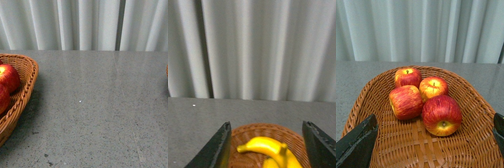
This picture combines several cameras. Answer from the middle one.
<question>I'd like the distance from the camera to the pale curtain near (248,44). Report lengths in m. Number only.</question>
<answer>0.520</answer>
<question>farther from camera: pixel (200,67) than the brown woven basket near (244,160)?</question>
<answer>yes</answer>
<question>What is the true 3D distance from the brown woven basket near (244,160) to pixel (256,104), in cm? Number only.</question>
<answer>25.1</answer>
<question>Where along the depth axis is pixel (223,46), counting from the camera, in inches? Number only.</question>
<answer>21.5</answer>
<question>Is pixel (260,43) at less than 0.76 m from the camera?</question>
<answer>yes</answer>
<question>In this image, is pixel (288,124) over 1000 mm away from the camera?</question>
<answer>no</answer>
